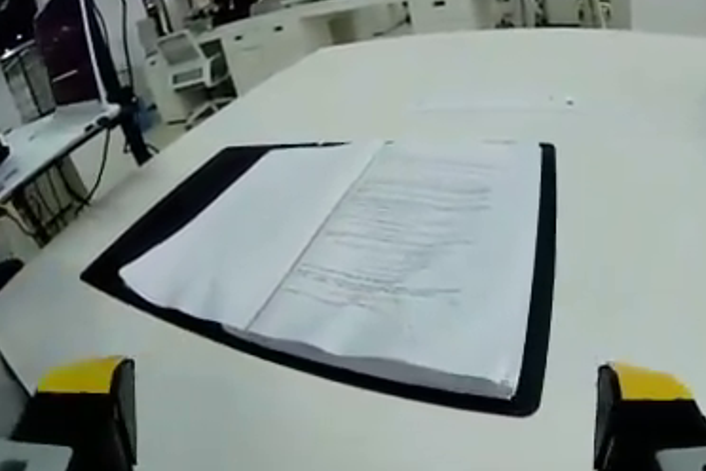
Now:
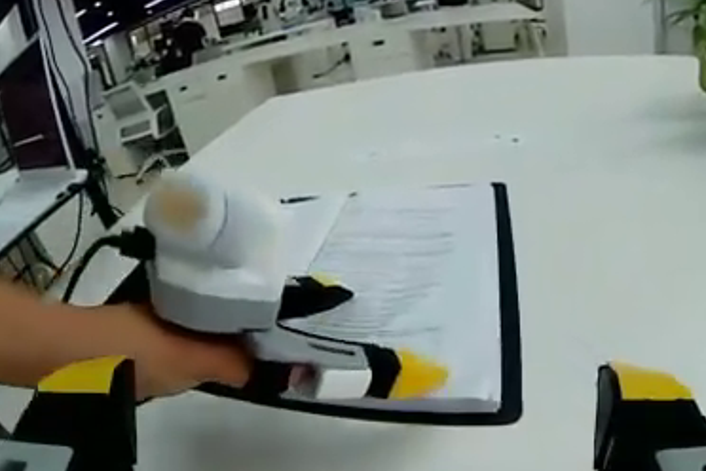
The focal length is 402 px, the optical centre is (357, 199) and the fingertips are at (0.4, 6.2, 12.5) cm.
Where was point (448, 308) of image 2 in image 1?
[474, 270]
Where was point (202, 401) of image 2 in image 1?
[206, 350]
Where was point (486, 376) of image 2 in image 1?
[504, 356]
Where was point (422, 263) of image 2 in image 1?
[452, 218]
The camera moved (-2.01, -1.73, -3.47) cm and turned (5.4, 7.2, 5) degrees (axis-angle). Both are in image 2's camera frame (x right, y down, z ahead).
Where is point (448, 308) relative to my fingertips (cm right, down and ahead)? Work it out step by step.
Same point in image 1: (474, 270)
Lens distortion: small
Without the rotation = (474, 270) rotated by (-5.4, -7.2, -5) degrees = (430, 299)
Disparity in x = 430 − 448 = -18 px
Pixels from centre = 430 − 357 = 73 px
Depth = (focal length × move right − pixels from centre × move ahead) / disparity = (402 × (-2.01) − 73 × (-3.47)) / (-18) = (-808.02 − (-253.31)) / (-18) = -554.71 / (-18) = 30.8 cm
Right of the camera ≈ 7.3 cm
Down from the camera ≈ 8.8 cm
Offset = (right, down, depth) − fingertips = (7.3, 8.8, 30.8) − (0.4, 6.2, 12.5) = (6.9, 2.6, 18.3) cm
Between the fingers? no
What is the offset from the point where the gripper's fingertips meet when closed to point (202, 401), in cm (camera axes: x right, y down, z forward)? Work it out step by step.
Same point in image 1: (206, 350)
Lens distortion: too large to triangulate
Estimated depth ≈ 28.7 cm
Right of the camera ≈ -13.0 cm
Down from the camera ≈ 16.9 cm
Offset = (right, down, depth) − fingertips = (-13.0, 16.9, 28.7) − (0.4, 6.2, 12.5) = (-13.4, 10.7, 16.2) cm
Between the fingers? no
